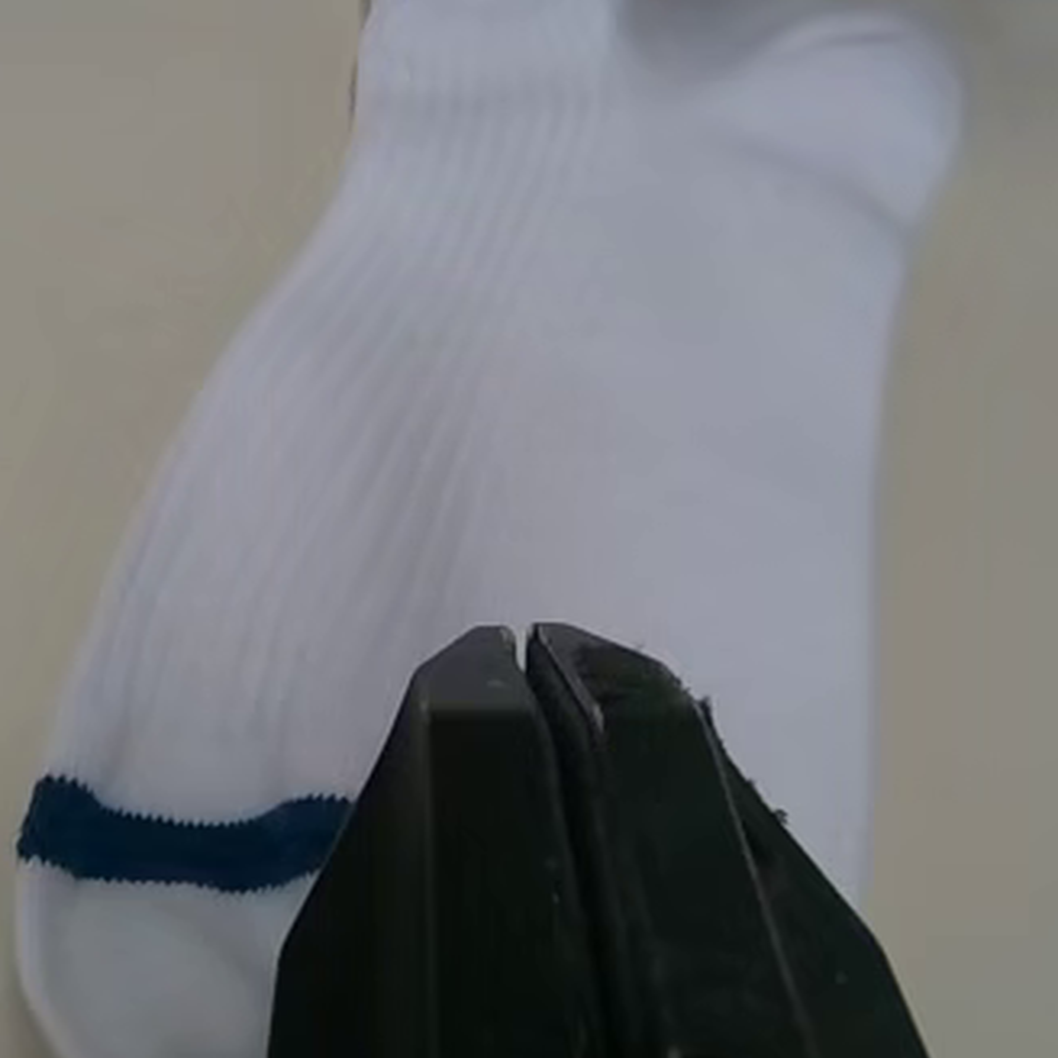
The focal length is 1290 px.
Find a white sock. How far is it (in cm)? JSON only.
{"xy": [556, 375], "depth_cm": 15.7}
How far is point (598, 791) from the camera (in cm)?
6.9
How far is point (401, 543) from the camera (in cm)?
13.6
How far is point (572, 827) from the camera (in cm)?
6.9
